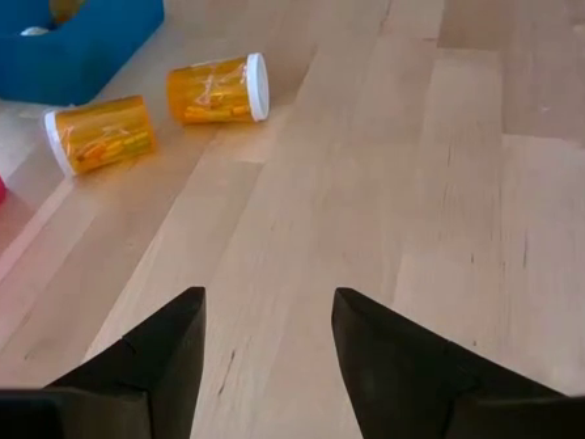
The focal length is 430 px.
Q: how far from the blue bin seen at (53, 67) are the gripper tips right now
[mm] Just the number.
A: 323
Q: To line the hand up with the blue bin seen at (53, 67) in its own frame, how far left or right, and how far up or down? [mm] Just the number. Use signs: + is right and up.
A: [-155, 72]
